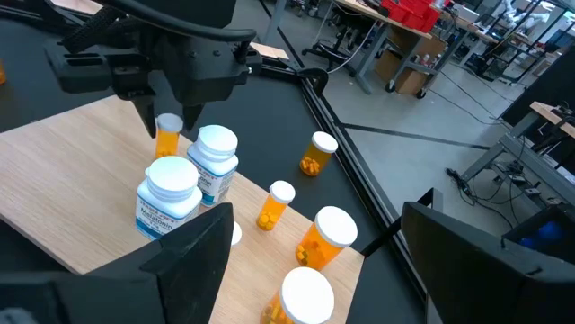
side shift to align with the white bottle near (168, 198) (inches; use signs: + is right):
-4.3
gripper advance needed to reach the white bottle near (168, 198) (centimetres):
11.5
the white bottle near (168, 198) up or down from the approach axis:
down
